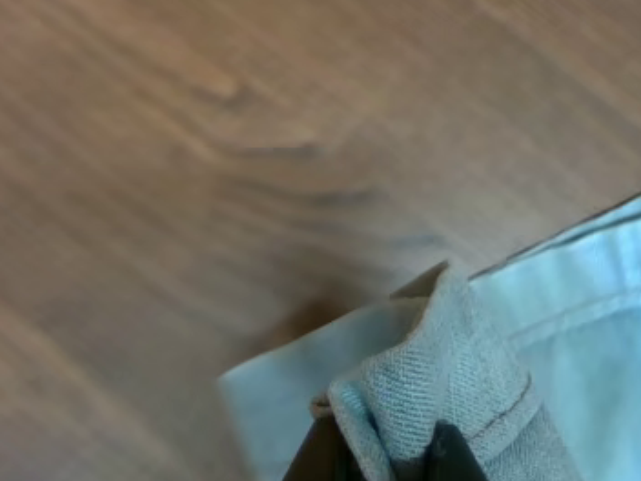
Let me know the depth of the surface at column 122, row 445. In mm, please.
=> It's about 227 mm away.
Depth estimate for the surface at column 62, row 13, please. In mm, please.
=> The camera is 245 mm from the surface at column 62, row 13.
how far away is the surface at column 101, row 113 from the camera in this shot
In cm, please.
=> 24.1 cm or so.
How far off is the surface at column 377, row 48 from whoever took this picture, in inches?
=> Its depth is about 9.5 in.
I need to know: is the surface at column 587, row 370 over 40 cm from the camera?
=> no
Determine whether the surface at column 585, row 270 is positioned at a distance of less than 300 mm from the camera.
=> yes
